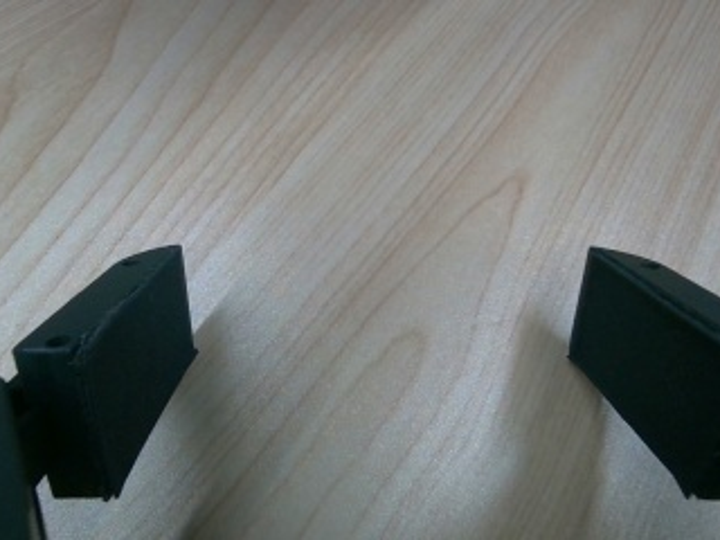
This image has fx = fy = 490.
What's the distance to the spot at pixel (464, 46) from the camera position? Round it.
0.14m.

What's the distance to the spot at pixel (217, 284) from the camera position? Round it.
0.11m.

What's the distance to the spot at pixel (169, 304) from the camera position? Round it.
0.08m.

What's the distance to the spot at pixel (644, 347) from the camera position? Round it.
0.08m.

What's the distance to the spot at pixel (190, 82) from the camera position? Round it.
0.13m.

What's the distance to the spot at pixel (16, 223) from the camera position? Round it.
0.11m.

